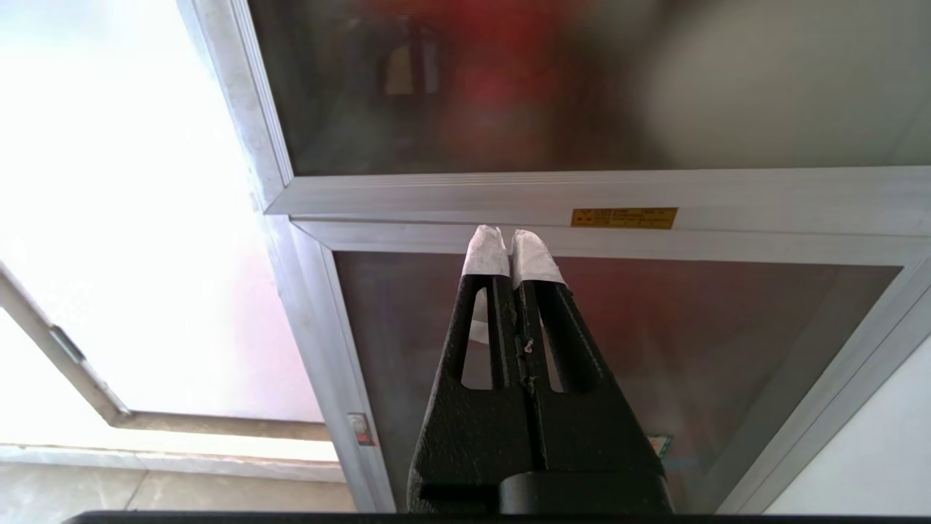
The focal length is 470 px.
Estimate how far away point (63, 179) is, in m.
0.681
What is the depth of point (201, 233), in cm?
72.5
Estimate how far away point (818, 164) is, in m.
0.356
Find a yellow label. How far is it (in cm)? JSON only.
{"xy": [625, 217], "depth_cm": 39.0}
